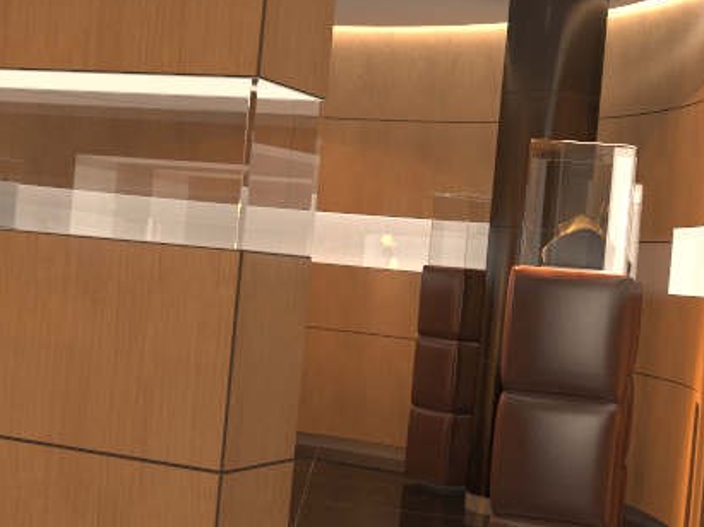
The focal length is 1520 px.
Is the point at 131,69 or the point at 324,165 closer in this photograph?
the point at 131,69

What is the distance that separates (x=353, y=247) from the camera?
11.9m

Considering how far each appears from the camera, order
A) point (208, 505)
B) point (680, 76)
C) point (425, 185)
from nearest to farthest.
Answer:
point (208, 505) < point (680, 76) < point (425, 185)

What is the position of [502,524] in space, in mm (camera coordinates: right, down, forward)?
(581, 1013, 5973)

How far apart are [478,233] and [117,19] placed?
6.84 meters

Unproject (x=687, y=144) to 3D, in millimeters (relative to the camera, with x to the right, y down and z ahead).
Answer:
(2011, -718, 9297)

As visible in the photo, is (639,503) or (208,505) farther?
(639,503)

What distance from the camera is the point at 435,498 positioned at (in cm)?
986

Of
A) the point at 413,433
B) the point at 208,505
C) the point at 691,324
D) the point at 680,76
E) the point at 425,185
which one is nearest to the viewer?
the point at 208,505

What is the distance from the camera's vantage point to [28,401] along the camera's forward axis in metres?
3.70

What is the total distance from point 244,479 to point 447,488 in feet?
22.5

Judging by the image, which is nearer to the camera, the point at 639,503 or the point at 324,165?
the point at 639,503

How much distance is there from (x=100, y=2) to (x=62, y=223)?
548 mm

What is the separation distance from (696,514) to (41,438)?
3977 millimetres

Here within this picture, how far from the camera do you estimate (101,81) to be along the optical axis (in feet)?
12.0

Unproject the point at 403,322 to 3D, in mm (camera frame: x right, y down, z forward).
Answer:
(387, 450, 11680)

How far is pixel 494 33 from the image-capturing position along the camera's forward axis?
11.3 meters

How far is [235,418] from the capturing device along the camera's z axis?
139 inches

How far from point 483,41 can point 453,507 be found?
368 cm

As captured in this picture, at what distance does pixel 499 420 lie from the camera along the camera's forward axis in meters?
5.99

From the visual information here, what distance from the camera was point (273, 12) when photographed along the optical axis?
354 cm

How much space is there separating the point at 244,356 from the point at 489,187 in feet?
25.8

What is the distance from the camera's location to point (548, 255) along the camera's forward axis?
599 centimetres
